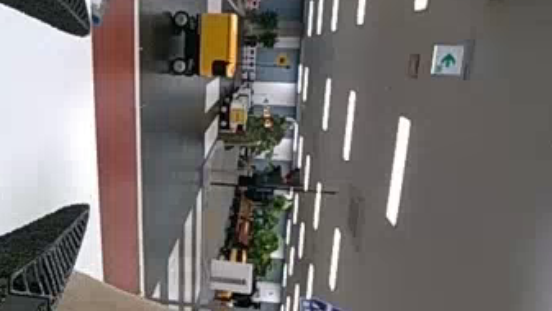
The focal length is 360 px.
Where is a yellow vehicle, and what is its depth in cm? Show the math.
Pixel: (205, 43)
Opposite edges: (203, 76), (205, 13)
Size in the image = √((205 - 203)² + (76 - 13)²) = 63 px
Real size ≈ 70.8 cm
Distance from the camera = focal length · real size / size in the image = 360 · 70.8 / 63 = 404.6 cm
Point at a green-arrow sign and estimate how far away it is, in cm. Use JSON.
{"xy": [447, 61], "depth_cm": 277.9}
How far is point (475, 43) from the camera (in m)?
2.71
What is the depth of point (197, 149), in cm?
617.3
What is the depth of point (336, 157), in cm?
743.3
